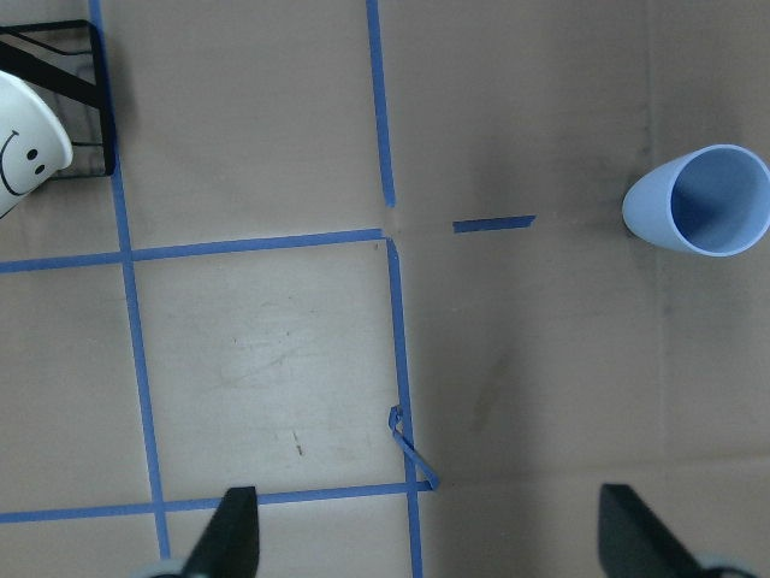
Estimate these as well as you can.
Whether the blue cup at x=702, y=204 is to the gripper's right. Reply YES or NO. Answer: YES
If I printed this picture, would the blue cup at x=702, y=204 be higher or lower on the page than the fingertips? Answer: higher
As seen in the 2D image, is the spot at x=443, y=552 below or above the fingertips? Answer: below
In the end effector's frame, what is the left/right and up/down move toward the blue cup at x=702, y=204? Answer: 25.0 cm to the right and 9.8 cm up
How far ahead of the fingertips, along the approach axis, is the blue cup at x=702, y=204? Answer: 31.6 cm
